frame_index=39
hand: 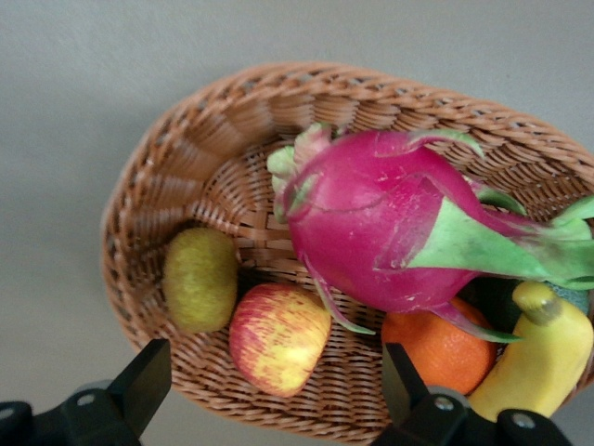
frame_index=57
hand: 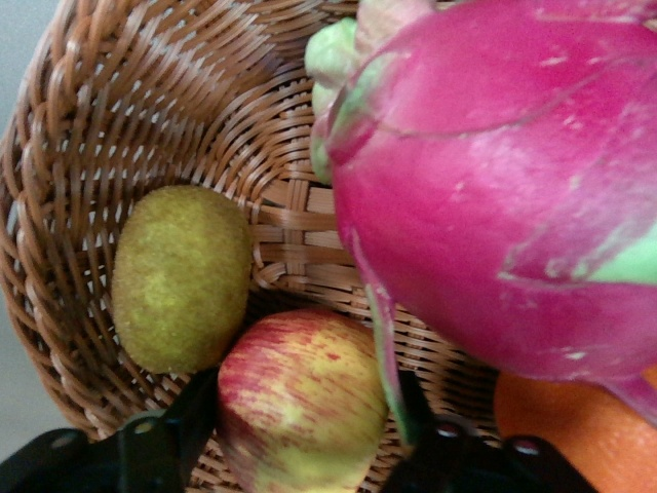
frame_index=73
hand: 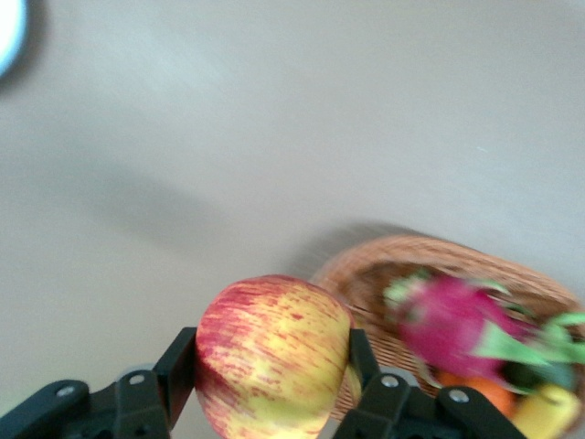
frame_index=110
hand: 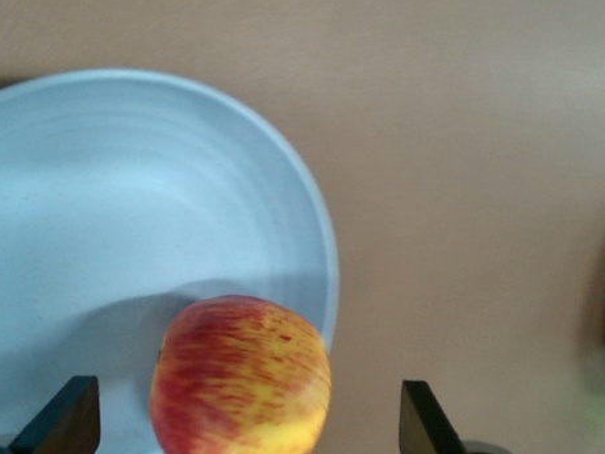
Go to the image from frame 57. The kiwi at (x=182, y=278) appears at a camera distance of 4.7 inches.
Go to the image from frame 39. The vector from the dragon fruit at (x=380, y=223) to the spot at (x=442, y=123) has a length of 3.3 inches.
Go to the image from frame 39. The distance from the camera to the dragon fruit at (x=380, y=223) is 6.7 inches.
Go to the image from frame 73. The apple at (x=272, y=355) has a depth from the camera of 4.7 inches.
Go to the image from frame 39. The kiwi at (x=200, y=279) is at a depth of 8.3 inches.
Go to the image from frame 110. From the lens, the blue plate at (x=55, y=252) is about 7.4 inches away.
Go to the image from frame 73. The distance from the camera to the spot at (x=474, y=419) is 3.7 inches.
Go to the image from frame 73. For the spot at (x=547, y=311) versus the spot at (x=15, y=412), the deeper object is the spot at (x=547, y=311).
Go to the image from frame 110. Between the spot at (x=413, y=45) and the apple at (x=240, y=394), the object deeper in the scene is the spot at (x=413, y=45).
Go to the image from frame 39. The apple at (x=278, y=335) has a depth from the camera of 8.5 inches.
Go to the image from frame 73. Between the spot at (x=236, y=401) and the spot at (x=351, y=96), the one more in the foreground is the spot at (x=236, y=401).
